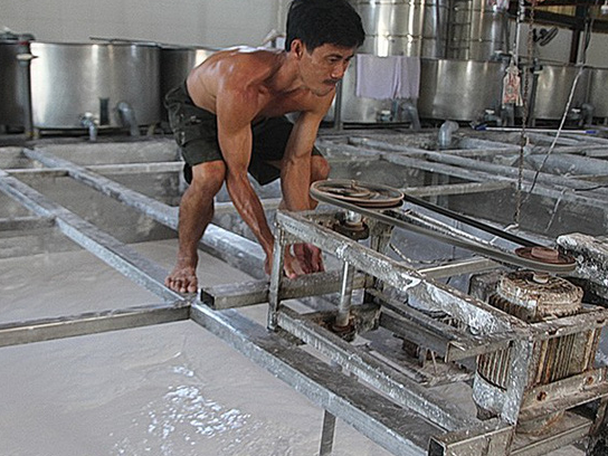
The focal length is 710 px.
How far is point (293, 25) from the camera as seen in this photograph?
2.03 metres

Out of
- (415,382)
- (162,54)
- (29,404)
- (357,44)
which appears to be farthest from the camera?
(162,54)

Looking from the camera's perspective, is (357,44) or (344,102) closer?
(357,44)

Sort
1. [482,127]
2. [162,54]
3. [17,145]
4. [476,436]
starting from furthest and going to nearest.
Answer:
1. [482,127]
2. [162,54]
3. [17,145]
4. [476,436]

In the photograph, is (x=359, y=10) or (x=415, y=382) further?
(x=359, y=10)

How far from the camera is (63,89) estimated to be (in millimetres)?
4880

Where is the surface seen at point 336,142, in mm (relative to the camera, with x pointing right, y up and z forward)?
(238, 628, 5222)

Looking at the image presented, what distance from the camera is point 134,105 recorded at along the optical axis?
5181 millimetres

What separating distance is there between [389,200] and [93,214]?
3681 millimetres

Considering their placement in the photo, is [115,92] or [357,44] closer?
[357,44]

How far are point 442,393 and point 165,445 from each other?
1239 mm

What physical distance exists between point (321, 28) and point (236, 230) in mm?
2176

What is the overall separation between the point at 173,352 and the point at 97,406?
62cm

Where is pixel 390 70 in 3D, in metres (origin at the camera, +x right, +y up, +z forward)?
(0.77, 1.41, 6.43)

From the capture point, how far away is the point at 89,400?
297cm

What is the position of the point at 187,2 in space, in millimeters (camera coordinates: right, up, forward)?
(-1133, 2181, 6805)

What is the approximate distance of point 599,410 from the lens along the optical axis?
1414 millimetres

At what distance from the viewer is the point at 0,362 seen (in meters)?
3.22

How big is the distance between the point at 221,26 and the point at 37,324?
579 cm

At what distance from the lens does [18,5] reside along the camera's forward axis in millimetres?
5952

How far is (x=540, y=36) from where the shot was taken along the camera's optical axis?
899 centimetres

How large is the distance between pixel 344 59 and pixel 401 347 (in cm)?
81

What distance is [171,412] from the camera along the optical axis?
2945mm
